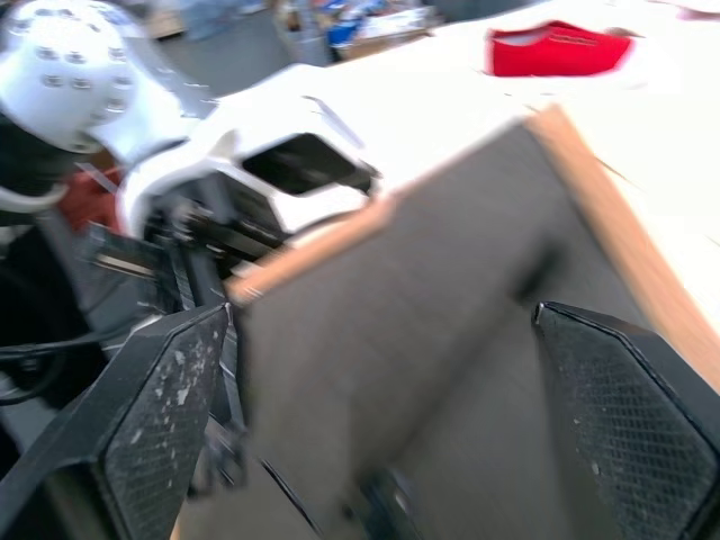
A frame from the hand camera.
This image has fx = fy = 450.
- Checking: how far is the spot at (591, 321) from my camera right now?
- Roughly 82 millimeters from the viewpoint.
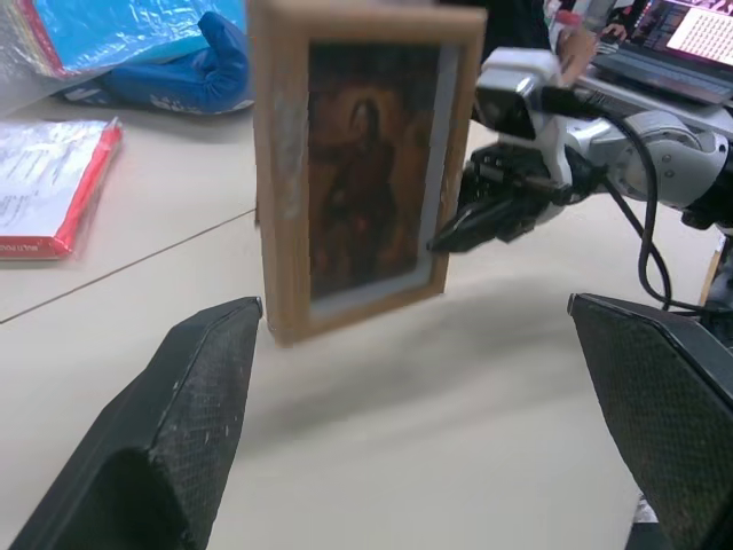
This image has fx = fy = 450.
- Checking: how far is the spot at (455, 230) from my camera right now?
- Roughly 282 millimeters from the viewpoint.
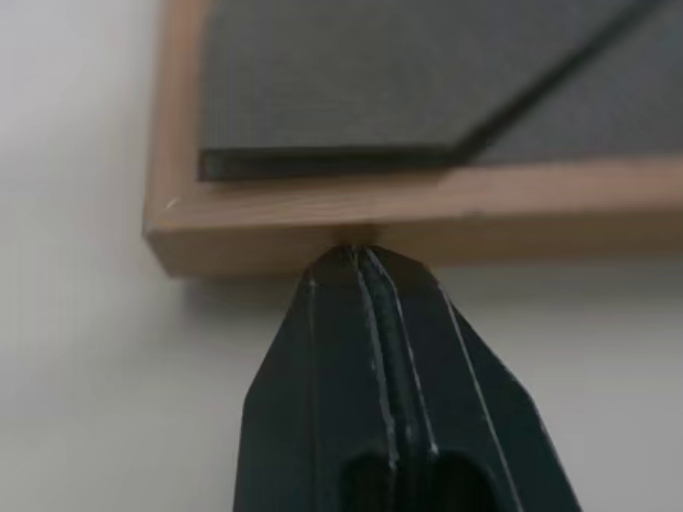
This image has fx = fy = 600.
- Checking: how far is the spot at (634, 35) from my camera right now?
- Roughly 103 millimeters from the viewpoint.
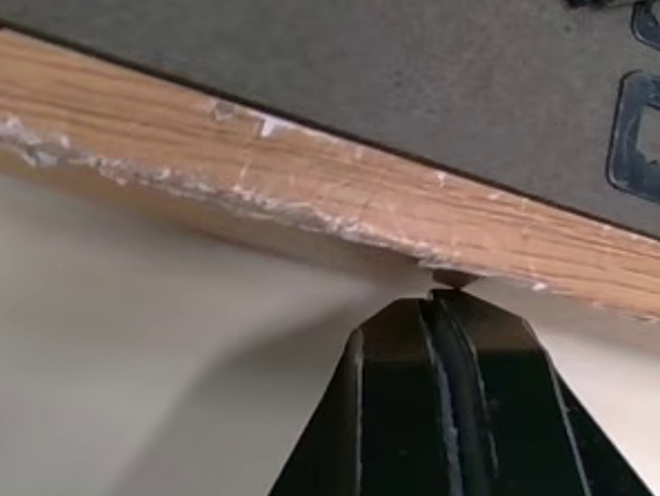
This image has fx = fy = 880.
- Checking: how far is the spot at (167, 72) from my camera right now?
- Roughly 75 millimeters from the viewpoint.
